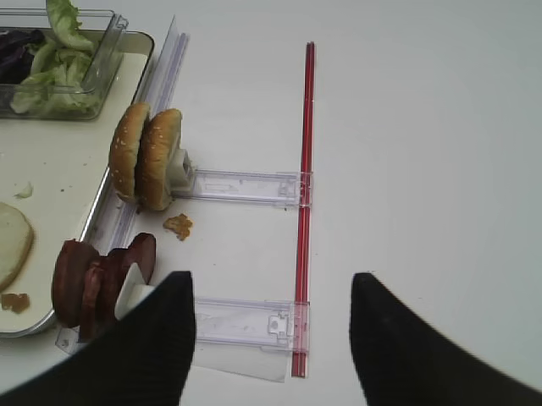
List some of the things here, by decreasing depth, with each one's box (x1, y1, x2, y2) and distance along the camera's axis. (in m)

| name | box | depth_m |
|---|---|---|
| clear plastic container | [0, 8, 128, 120] | 0.462 |
| purple vegetable | [0, 30, 45, 60] | 0.461 |
| green lettuce | [25, 43, 41, 56] | 0.460 |
| green lettuce | [56, 48, 91, 66] | 0.456 |
| green lettuce | [30, 37, 57, 75] | 0.453 |
| green lettuce | [46, 0, 95, 53] | 0.453 |
| purple vegetable | [0, 47, 34, 84] | 0.445 |
| green lettuce | [41, 55, 100, 115] | 0.442 |
| green lettuce | [10, 71, 55, 114] | 0.429 |
| white tray | [0, 32, 154, 337] | 0.408 |
| brown food crumb | [163, 214, 193, 241] | 0.377 |
| round bread slice | [0, 202, 34, 292] | 0.355 |
| round bread slice | [136, 108, 182, 211] | 0.334 |
| brown food crumb | [0, 294, 30, 314] | 0.332 |
| round bread slice | [108, 102, 150, 203] | 0.312 |
| red strip | [291, 42, 315, 378] | 0.310 |

